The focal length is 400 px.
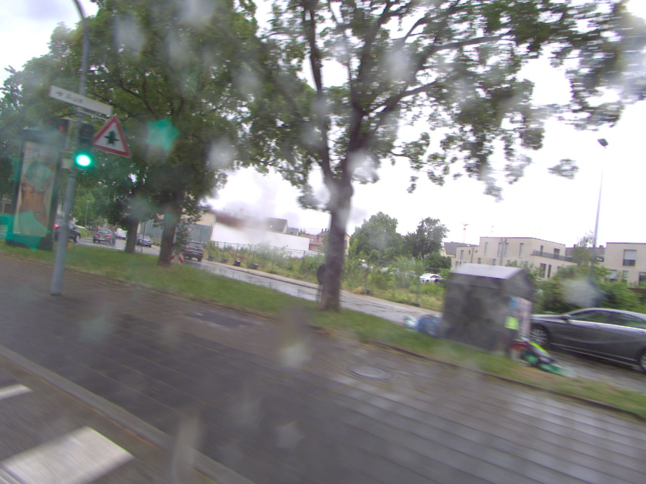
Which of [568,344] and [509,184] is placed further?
[568,344]

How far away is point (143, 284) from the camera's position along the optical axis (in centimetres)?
996

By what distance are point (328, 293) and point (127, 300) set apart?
419cm

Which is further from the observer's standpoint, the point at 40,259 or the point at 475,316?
the point at 40,259

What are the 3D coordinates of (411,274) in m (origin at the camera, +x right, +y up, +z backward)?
(10.21, -3.64, -45.86)

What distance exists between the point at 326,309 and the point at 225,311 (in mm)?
2298

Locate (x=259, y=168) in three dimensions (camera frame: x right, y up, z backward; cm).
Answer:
(-300, 334, -1892)

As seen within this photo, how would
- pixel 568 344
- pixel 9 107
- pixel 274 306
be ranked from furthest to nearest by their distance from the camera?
pixel 9 107
pixel 568 344
pixel 274 306

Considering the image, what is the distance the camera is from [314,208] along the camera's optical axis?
9315mm

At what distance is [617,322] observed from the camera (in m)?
10.4

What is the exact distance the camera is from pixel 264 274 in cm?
2941

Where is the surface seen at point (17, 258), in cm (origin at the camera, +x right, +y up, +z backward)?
(-939, -48, -1234)

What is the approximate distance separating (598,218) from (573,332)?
5721 mm

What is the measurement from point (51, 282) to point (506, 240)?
72.7 m

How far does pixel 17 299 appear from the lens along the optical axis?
273 inches

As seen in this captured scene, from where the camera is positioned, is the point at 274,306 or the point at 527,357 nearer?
the point at 527,357

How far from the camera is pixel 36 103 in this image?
13325 mm

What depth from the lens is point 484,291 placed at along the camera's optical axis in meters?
7.65

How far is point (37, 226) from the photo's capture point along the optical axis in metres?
15.4

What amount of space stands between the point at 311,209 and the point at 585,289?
37.7 ft

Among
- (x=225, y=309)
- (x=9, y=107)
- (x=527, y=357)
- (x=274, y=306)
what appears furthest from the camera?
(x=9, y=107)

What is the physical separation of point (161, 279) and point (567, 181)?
400 inches

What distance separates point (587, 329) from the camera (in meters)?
10.7
